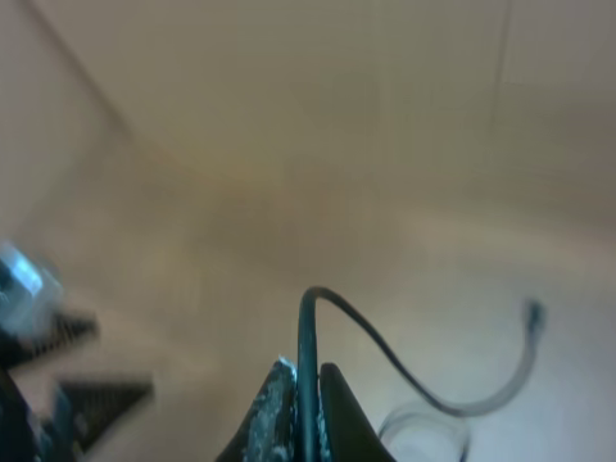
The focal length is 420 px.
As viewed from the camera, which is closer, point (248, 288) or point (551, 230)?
point (551, 230)

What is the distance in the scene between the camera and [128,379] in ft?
2.205

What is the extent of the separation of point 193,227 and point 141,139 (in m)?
0.364

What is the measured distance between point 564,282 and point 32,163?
104.5cm

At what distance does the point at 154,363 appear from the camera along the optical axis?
26.54 inches

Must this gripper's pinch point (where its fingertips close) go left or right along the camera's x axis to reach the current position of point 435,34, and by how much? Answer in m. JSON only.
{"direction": "right", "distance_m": 0.140}

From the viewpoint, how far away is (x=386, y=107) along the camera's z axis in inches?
22.66

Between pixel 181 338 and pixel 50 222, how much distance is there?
0.505 m

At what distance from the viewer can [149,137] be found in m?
1.012

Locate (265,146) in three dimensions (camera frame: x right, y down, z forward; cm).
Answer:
(-8.2, -16.1, 79.9)

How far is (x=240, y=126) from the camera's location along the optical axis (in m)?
0.784

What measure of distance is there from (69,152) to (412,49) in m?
0.841

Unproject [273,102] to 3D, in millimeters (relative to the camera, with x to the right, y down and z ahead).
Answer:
(-55, -211, 680)

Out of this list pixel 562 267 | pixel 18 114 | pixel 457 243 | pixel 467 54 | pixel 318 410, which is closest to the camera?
pixel 318 410

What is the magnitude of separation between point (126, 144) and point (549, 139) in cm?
93.6

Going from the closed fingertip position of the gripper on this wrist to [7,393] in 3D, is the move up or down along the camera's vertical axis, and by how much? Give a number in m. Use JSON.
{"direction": "down", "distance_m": 0.068}

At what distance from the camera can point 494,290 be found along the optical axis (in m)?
0.584

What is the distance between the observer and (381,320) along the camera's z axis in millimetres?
607

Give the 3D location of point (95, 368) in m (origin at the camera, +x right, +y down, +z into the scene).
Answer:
(-0.355, 0.231, 0.701)

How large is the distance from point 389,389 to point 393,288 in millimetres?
149

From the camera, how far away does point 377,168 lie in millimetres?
691

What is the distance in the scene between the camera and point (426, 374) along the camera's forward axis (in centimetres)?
54.9

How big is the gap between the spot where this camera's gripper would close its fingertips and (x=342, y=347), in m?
0.526

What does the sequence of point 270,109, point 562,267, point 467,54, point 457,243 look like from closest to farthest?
1. point 467,54
2. point 562,267
3. point 457,243
4. point 270,109

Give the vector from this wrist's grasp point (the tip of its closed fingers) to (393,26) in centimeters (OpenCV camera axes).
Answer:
(9.6, -26.9, 37.8)

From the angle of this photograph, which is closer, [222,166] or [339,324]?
[339,324]

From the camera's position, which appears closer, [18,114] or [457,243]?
[457,243]
